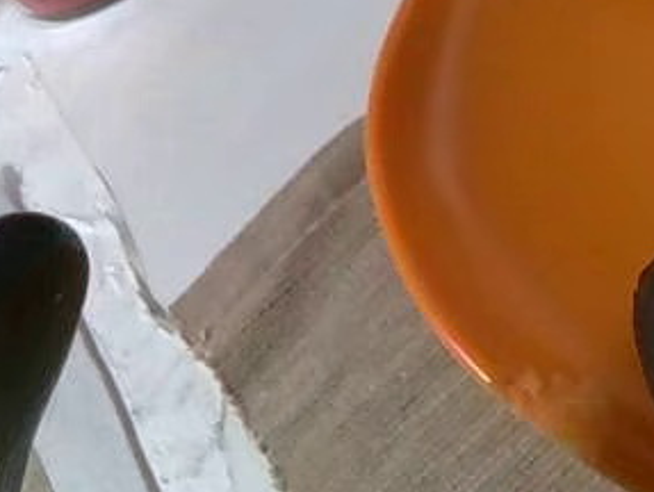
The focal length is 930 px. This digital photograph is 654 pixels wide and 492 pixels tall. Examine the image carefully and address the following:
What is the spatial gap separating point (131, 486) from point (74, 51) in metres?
0.143

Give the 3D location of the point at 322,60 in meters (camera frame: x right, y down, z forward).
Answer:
(-0.001, -0.041, 0.203)

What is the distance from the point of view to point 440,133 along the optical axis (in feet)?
0.496

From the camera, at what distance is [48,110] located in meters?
0.261

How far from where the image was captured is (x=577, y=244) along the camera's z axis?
135 millimetres

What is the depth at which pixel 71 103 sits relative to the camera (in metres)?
0.255

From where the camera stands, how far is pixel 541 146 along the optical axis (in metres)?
0.146

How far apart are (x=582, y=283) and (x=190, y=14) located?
0.489ft

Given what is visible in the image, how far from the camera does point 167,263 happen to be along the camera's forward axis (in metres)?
0.200

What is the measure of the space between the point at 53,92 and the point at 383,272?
0.143 metres

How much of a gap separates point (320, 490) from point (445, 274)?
0.043m

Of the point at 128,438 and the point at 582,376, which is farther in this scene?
the point at 128,438

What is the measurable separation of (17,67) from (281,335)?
0.161 m

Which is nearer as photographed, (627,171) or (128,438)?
(627,171)

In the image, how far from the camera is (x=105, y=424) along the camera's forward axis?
7.34 inches

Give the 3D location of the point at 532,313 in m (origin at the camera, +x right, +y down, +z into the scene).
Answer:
(0.028, 0.009, 0.128)

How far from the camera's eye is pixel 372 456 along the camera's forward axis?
0.149m

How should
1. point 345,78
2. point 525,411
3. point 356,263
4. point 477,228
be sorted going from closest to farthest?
point 525,411
point 477,228
point 356,263
point 345,78

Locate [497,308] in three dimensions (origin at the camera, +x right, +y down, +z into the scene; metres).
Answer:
(0.023, 0.009, 0.130)

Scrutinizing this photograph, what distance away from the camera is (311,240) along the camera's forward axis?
0.577 ft

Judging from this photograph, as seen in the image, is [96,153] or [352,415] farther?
[96,153]

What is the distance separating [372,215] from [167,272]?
0.171 ft

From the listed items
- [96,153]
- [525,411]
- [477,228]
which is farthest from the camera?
[96,153]
